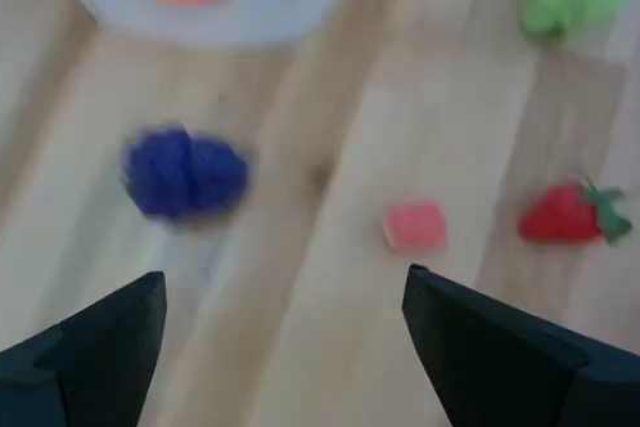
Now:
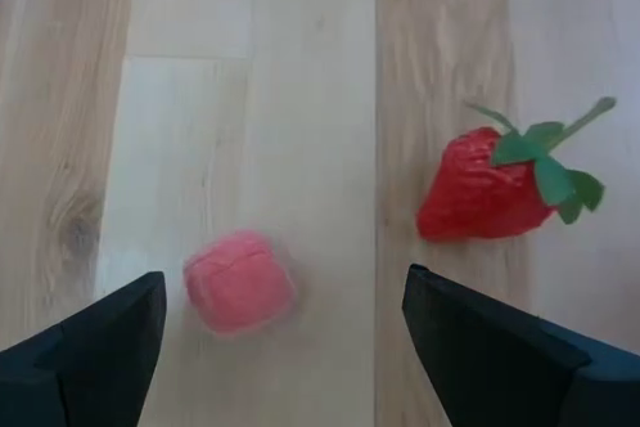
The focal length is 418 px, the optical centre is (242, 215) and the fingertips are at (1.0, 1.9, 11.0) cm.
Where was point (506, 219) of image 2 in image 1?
[573, 233]
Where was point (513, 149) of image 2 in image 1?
[589, 198]
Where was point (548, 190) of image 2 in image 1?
[602, 221]
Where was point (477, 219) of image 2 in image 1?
[555, 231]
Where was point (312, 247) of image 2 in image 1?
[453, 221]
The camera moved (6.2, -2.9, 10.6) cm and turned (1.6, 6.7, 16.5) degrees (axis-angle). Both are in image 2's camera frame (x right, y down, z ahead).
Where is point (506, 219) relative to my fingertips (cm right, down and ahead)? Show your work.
In image 1: (573, 233)
Lens distortion: small
With the camera's turn undone = (573, 233) rotated by (-1.6, -6.7, -16.5) degrees = (494, 162)
Parallax in y = 162 - 219 = -57 px
Pixels from centre = 162 - 215 = -53 px
Depth = (focal length · move down - pixels from centre · move ahead) / parallax = (418 · (-2.9) - (-53) · 10.6) / (-57) = (-1212.2 - (-561.8)) / (-57) = -650.4 / (-57) = 11.4 cm
Right of the camera = (x - centre x) · depth / focal length = (506 - 242) · 11.4 / 418 = 7.2 cm
Down from the camera = (y - centre y) · depth / focal length = (219 - 215) · 11.4 / 418 = 0.1 cm
From the fingertips = (right, down, depth) - fingertips = (7.2, 0.1, 11.4) - (1.0, 1.9, 11.0) = (6.2, -1.8, 0.4) cm
Between the fingers? no
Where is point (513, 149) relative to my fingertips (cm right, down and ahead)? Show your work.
In image 1: (589, 198)
Lens distortion: small, but there's too little parallax to triangulate reliably
Estimated depth ≈ 10.3 cm
Right of the camera = (x - centre x) · depth / focal length = (513 - 242) · 10.3 / 418 = 6.7 cm
Down from the camera = (y - centre y) · depth / focal length = (149 - 215) · 10.3 / 418 = -1.6 cm
From the fingertips = (right, down, depth) - fingertips = (6.7, -1.6, 10.3) - (1.0, 1.9, 11.0) = (5.7, -3.5, -0.7) cm
Between the fingers? no
